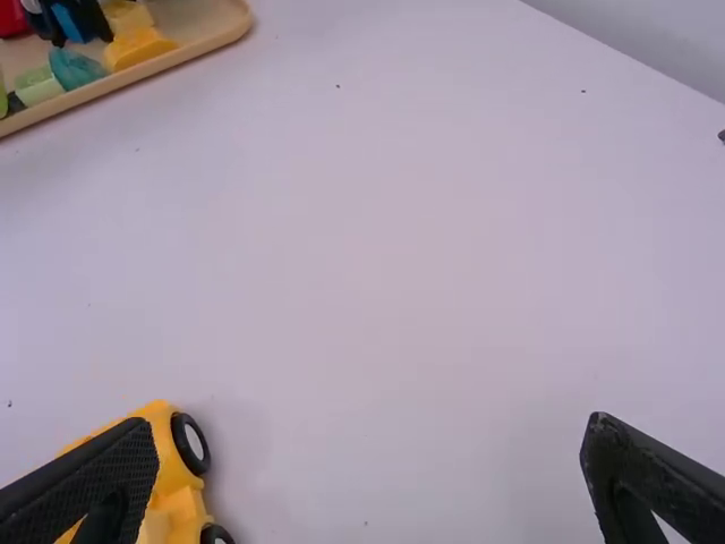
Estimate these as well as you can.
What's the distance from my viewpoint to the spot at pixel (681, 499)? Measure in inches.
2.6 in

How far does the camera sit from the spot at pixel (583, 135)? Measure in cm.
27.8 cm

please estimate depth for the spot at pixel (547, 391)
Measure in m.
0.193 m

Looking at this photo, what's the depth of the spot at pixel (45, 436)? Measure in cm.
21.2 cm

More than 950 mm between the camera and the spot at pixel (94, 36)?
no

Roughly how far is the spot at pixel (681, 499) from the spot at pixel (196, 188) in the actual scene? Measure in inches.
11.6 in

